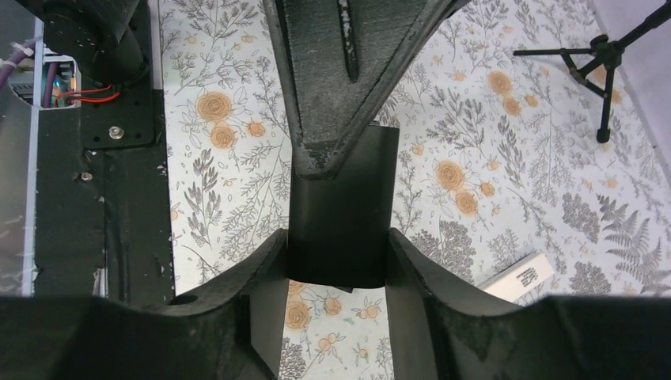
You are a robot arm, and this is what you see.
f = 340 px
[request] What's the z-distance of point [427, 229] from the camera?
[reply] approx. 415 millimeters
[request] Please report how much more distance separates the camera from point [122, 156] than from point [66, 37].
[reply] approx. 76 millimeters
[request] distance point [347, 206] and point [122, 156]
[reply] approx. 340 millimeters
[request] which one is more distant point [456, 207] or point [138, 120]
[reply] point [456, 207]
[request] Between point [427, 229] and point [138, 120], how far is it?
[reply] approx. 352 millimeters
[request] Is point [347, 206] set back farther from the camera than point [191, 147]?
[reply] no
